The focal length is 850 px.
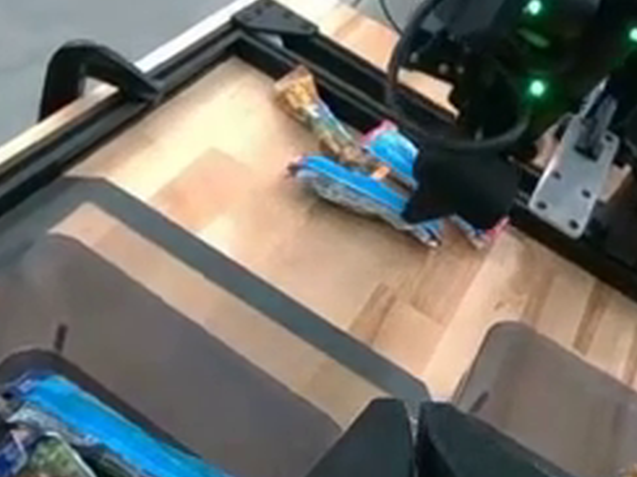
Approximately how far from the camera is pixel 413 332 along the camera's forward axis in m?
0.57

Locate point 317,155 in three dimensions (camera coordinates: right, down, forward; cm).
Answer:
(-0.1, -6.5, 67.2)

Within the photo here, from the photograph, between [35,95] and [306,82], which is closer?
[306,82]

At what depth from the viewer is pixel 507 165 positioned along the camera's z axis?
494mm

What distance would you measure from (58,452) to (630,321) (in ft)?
1.50

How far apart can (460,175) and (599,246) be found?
0.25 metres

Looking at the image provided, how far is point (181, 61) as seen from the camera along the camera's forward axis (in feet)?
2.24

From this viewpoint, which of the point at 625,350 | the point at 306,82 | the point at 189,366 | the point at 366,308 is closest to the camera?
the point at 189,366

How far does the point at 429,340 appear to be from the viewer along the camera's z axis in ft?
1.89

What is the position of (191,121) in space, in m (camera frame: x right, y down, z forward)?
(-0.096, -0.088, 0.652)

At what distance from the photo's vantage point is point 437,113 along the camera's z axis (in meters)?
0.74

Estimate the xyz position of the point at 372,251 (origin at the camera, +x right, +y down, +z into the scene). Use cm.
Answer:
(3.9, 1.0, 61.8)

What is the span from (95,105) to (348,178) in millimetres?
188

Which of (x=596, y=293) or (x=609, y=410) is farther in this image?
(x=596, y=293)

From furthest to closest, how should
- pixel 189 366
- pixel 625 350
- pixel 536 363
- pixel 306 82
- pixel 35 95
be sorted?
pixel 35 95 > pixel 306 82 > pixel 625 350 > pixel 536 363 > pixel 189 366

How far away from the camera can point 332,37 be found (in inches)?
31.16

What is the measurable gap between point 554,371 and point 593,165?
0.29 m

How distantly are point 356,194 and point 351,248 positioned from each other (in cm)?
4.2

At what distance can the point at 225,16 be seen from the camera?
0.74 meters

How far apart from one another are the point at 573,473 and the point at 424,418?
47.1cm

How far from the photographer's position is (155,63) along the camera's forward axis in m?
0.66

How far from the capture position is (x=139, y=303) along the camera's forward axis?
0.43 metres

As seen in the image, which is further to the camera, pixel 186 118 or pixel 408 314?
pixel 186 118
